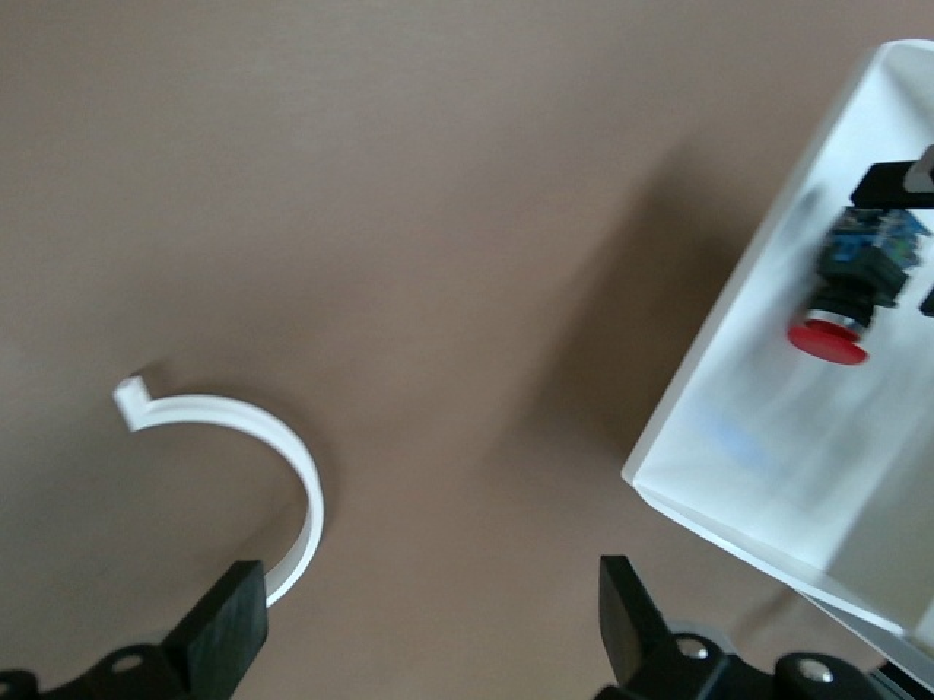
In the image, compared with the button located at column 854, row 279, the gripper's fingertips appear lower.
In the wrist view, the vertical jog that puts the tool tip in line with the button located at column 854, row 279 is 0.090 metres up.
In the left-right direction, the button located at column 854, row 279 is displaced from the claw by 0.197 metres right.
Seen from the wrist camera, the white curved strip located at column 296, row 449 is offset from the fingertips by 0.103 metres left.
